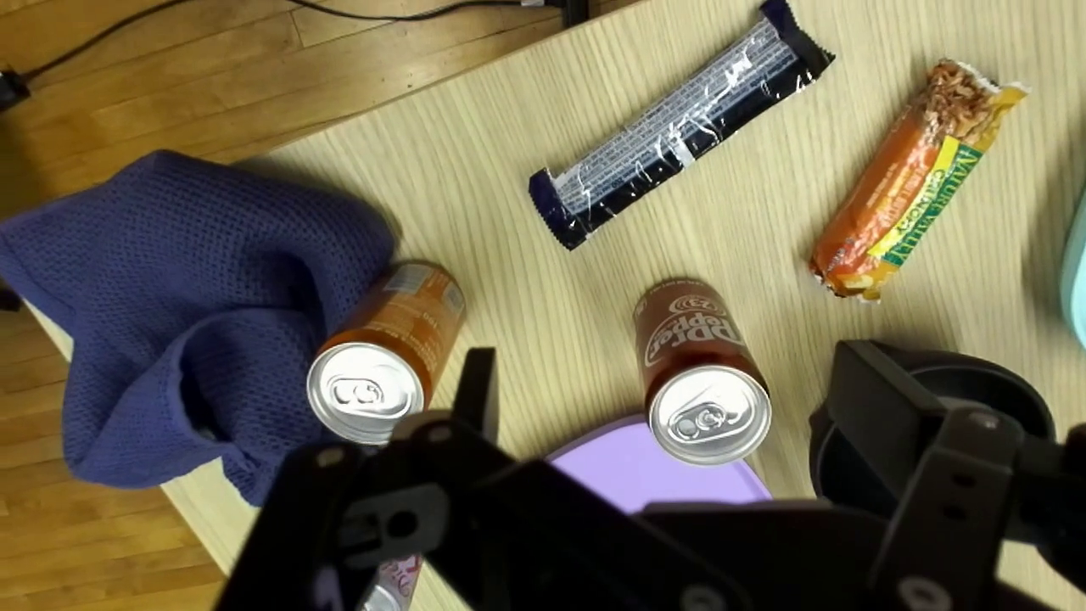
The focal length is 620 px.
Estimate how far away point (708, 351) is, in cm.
27.3
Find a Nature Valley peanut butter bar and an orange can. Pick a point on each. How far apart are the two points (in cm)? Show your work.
Nature Valley peanut butter bar: pixel (944, 130), depth: about 29.6 cm
Orange can: pixel (378, 366), depth: about 27.7 cm
Gap across the image: about 28.6 cm
Depth gap = 29.6 - 27.7 = 1.9 cm
Distance = sqrt(gap across the image^2 + depth gap^2) = sqrt(28.6^2 + 1.9^2) = 28.7 cm
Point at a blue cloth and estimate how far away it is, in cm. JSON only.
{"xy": [198, 266], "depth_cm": 32.5}
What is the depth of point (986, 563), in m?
0.076
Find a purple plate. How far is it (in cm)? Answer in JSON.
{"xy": [616, 459], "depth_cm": 40.4}
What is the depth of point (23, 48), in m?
1.017
